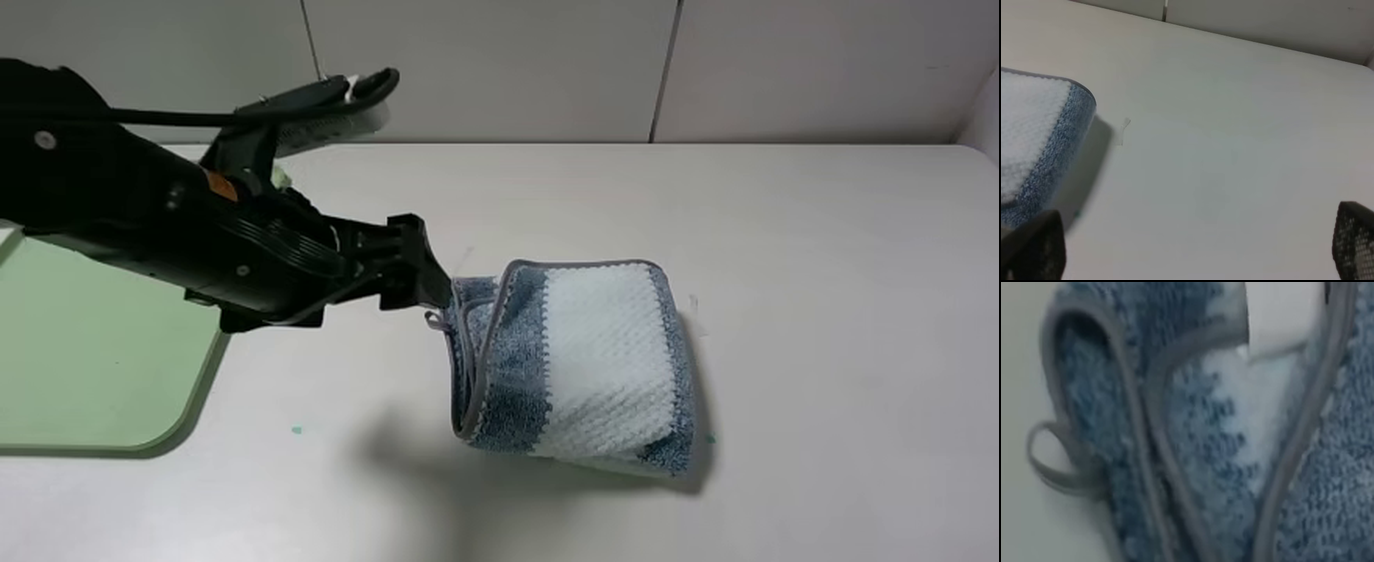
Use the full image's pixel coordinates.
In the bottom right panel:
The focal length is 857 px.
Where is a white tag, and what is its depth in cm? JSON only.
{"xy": [1279, 295], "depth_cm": 23.2}
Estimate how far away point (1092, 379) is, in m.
0.225
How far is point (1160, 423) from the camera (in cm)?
21.7
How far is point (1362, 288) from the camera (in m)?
0.234
